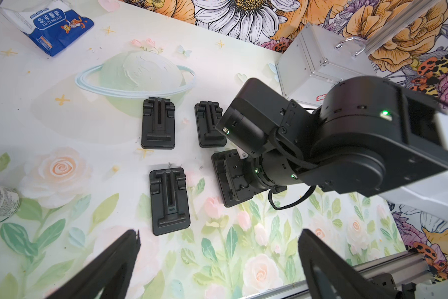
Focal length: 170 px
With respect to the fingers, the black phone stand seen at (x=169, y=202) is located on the left.
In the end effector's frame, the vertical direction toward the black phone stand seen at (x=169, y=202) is down.
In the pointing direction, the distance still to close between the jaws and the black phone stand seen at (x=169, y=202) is 0.174 metres.
